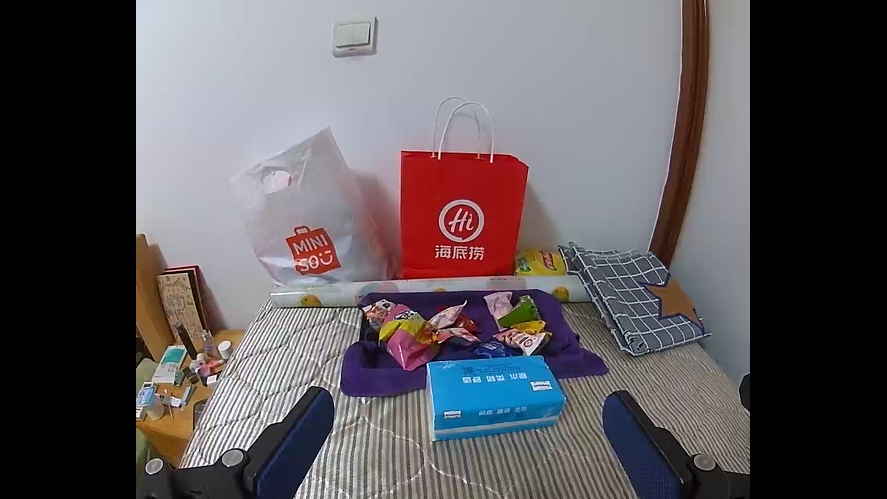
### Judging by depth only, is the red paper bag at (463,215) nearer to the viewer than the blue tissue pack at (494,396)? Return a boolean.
False

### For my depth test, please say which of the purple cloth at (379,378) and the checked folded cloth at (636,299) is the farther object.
checked folded cloth

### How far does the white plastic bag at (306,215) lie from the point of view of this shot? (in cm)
53.2

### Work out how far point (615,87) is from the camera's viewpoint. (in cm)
61.6

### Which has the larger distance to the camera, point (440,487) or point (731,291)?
point (731,291)

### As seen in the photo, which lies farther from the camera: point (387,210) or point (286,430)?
point (387,210)

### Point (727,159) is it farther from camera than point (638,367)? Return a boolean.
True

